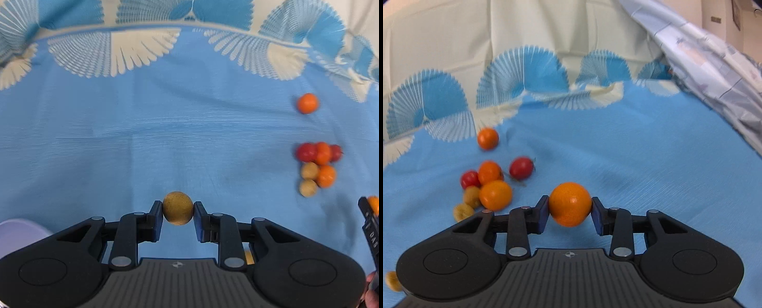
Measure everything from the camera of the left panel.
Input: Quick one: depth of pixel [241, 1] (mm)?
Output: ~284 millimeters
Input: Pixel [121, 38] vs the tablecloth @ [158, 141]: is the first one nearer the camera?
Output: no
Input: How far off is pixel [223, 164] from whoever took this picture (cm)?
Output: ~24 centimeters
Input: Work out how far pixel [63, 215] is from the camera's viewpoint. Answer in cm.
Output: ~19 centimeters
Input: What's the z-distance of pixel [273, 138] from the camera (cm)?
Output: ~26 centimeters
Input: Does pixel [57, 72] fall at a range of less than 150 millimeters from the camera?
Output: no
